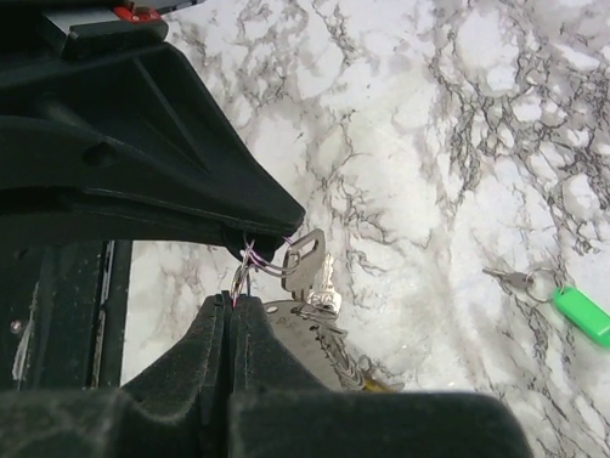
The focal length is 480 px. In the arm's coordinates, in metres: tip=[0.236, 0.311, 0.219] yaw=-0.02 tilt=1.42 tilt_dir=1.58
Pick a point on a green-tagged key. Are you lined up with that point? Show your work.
Green-tagged key: pixel (587, 317)
Where the gripper would land, going straight down: (322, 429)
Offset right in the picture ≈ 0.176 m
Offset up in the picture ≈ 0.055 m
Picture right, in the arm's axes = (cos(yaw), sin(yaw)) = (cos(-0.02), sin(-0.02)) = (1.000, -0.020)
Picture up, in the arm's axes = (-sin(yaw), cos(yaw)) = (0.020, 1.000)
Move = offset right × picture right + offset up × picture up = 0.176 × (1.000, -0.020) + 0.055 × (0.020, 1.000) = (0.177, 0.051) m
New position = tip + move = (0.236, 0.311) + (0.177, 0.051) = (0.413, 0.362) m
Length of the move = √(0.177² + 0.051²) = 0.184 m
Lined up (within 0.02 m)? 0.184 ≥ 0.02, so no
